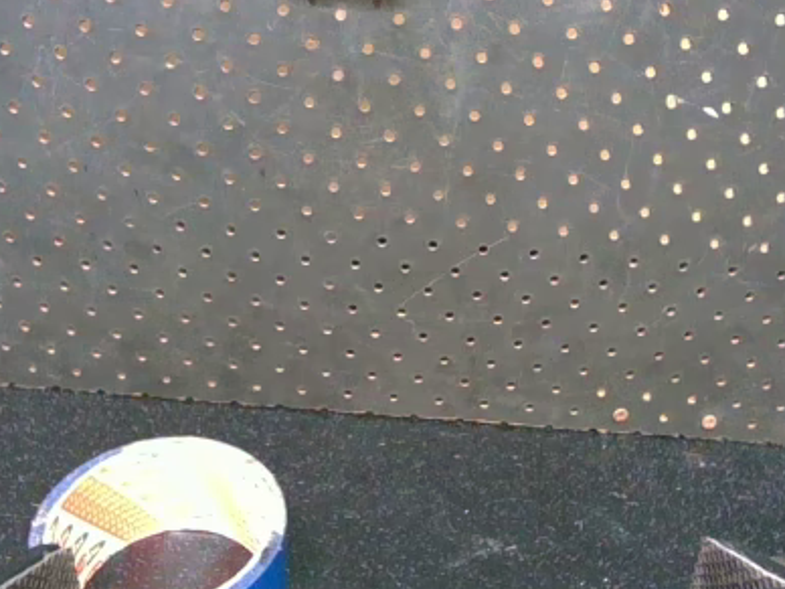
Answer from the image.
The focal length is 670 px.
Question: The blue tape at [166, 567]: how far in front of the fingers, along the direction the hand points?
Answer: 12.7 cm

Question: From what the wrist cam shows, up or down to be dead-on the blue tape at [166, 567]?
Answer: down

Question: distance left right from fingers to the blue tape at [166, 567]?
Answer: 9.6 cm left

